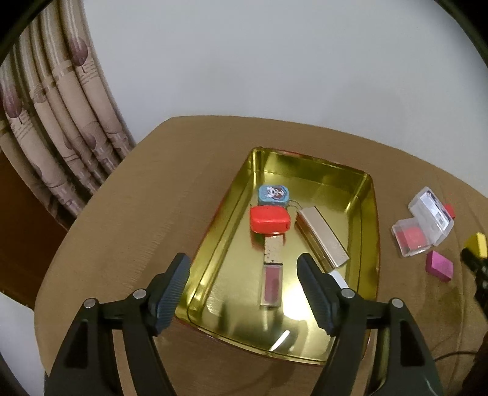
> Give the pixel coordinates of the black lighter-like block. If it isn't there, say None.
None
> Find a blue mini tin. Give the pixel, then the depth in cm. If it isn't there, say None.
(274, 195), 23cm
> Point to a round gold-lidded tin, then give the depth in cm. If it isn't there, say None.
None
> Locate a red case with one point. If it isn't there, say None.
(269, 219)
